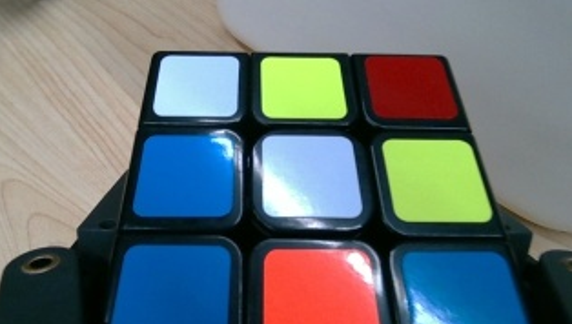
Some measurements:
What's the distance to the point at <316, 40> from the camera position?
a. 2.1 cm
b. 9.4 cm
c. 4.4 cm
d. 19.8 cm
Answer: d.
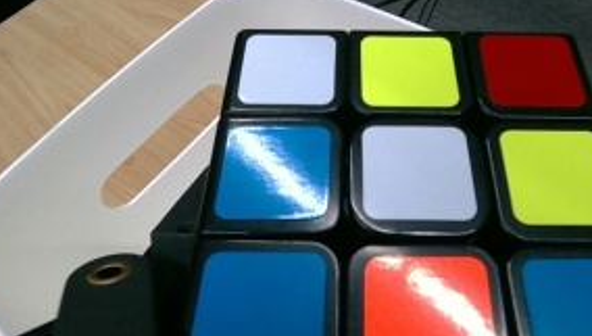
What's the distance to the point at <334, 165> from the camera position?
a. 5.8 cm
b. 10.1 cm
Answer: a.
